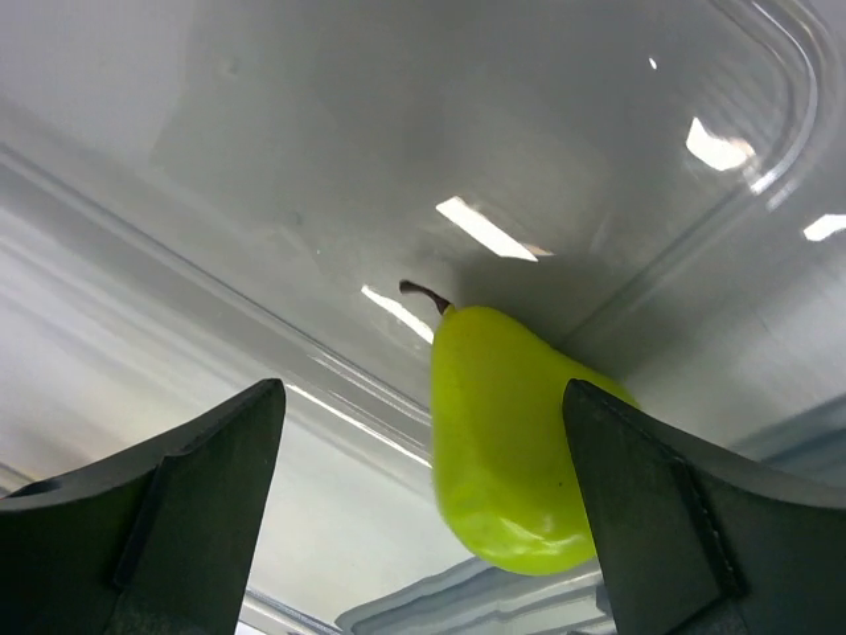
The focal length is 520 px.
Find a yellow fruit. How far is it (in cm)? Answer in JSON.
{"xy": [506, 488], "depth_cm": 14.7}
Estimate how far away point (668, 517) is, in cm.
8.5
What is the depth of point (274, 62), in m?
0.157
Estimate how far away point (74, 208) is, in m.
0.216
